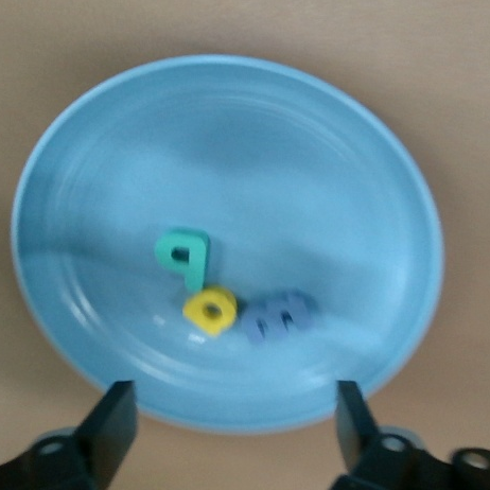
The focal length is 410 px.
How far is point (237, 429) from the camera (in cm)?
23.6
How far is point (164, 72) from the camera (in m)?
0.157
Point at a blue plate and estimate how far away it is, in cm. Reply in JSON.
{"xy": [241, 150], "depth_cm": 18.5}
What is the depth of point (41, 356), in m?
0.249
